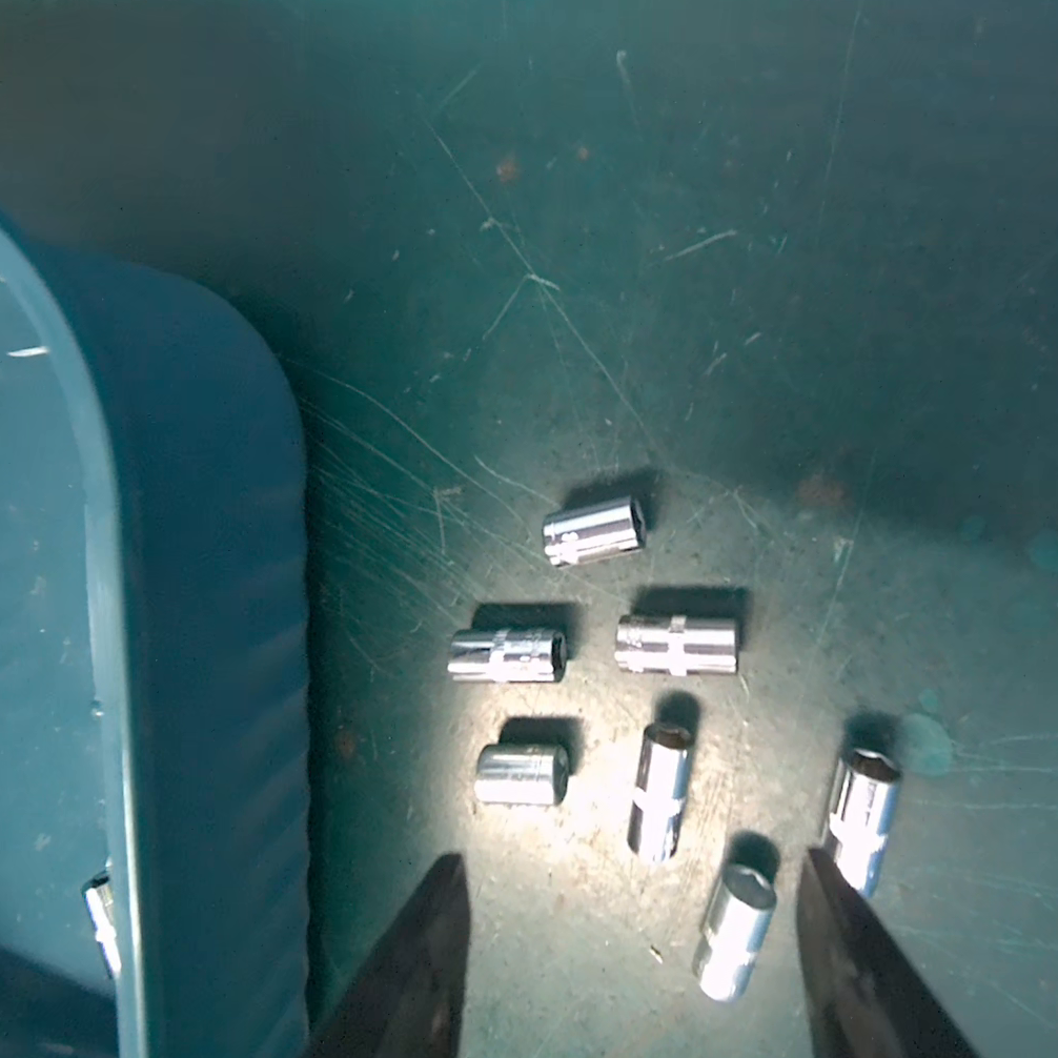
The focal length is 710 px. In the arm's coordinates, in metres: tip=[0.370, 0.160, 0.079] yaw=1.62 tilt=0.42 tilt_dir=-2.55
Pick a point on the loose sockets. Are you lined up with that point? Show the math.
Loose sockets: at (676, 646)
Spot straight below the gripper: (682, 732)
Error right in the picture ≈ -0.001 m
Error up in the picture ≈ 0.019 m
Picture right, in the arm's axes = (cos(yaw), sin(yaw)) = (cos(1.62), sin(1.62)) = (-0.049, 0.999)
Picture up, in the arm's axes = (-sin(yaw), cos(yaw)) = (-0.999, -0.049)
Move = error right × picture right + error up × picture up = -0.001 × (-0.049, 0.999) + 0.019 × (-0.999, -0.049) = (-0.019, -0.002) m
Goal = tip + move = (0.370, 0.160) + (-0.019, -0.002) = (0.351, 0.158) m
Distance to move = √((-0.019)² + (-0.002)²) = 0.019 m
Lined up (within 0.02 m)? 0.019 < 0.02, so yes
